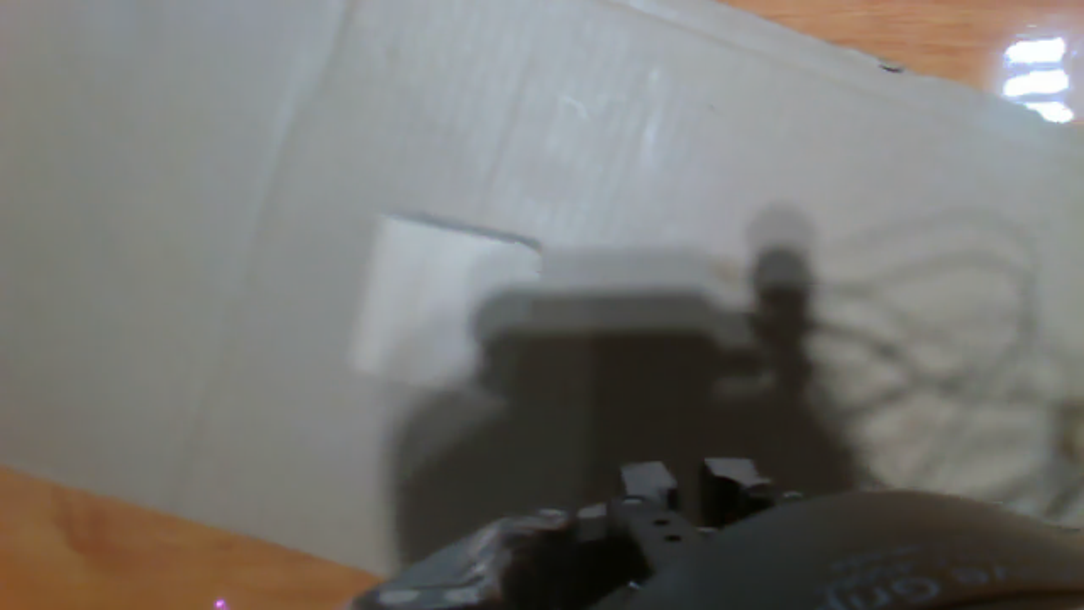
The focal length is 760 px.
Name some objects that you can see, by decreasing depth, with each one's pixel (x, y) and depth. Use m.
white square block: [425, 282], 0.336 m
white cardboard sheet: [244, 244], 0.330 m

